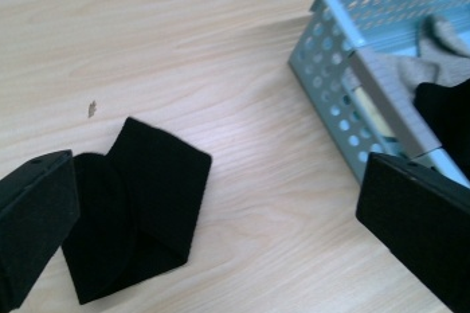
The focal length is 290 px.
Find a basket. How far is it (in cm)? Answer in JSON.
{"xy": [352, 70], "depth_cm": 20.3}
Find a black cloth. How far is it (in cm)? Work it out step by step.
Pixel: (141, 184)
Opposite edges: (111, 293), (151, 127)
Span in the image = sqrt((151 - 111)^2 + (293 - 127)^2) = 171 px
True span: about 12.0 cm
Distance from the camera = focal length * true span / span in the image = 290 * 12.0 / 171 = 20.4 cm
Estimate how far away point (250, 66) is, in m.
0.28
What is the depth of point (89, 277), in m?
0.19
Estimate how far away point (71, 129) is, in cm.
23.3
